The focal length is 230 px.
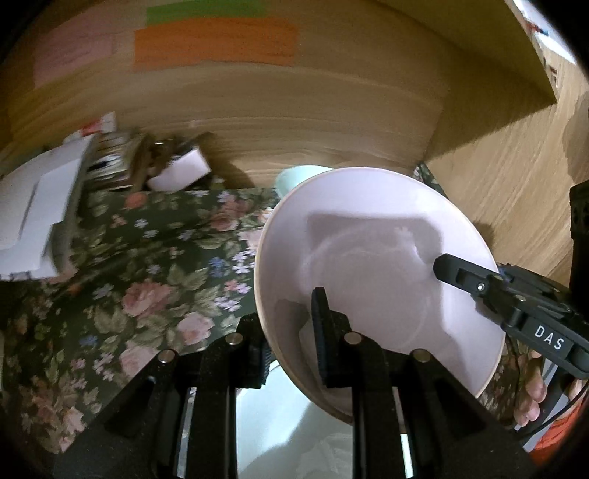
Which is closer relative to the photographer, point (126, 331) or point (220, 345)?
point (220, 345)

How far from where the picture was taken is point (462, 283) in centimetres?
11.3

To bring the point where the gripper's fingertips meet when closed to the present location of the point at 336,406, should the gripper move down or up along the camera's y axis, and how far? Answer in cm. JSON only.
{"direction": "down", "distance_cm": 3.1}

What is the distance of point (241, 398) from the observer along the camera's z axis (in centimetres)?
13.0

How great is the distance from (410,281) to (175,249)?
0.251m

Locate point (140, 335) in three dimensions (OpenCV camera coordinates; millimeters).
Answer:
(-153, 96, 171)

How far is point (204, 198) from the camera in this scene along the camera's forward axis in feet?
0.779

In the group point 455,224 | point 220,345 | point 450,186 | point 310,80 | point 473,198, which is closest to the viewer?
point 220,345

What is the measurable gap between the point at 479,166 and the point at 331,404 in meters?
0.424

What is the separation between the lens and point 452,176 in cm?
34.6

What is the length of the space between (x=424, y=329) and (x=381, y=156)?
346mm

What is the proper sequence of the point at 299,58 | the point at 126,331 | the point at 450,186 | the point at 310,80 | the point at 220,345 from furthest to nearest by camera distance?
the point at 450,186
the point at 310,80
the point at 299,58
the point at 126,331
the point at 220,345

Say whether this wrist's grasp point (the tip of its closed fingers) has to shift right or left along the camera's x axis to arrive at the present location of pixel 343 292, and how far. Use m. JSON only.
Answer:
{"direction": "right", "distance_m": 0.032}

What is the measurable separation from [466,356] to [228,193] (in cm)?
28.0

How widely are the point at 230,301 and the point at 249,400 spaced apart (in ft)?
0.351

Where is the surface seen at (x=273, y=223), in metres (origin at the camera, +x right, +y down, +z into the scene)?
(-0.010, -0.007, 0.108)

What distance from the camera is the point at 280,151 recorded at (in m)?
0.327

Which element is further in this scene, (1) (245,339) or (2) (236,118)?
(2) (236,118)

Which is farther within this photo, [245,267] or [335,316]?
[245,267]

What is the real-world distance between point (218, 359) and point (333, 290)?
8.9cm

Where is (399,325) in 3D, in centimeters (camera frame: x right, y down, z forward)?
(7.2, 6.0, 13.3)

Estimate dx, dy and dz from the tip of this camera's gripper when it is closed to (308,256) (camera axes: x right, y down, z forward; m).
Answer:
(0.009, -0.024, 0.003)

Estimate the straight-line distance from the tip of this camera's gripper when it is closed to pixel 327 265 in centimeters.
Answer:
3.0

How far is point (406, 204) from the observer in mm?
150

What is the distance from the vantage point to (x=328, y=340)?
0.078 meters

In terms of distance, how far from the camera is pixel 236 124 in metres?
0.273

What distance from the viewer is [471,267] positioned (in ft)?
0.360
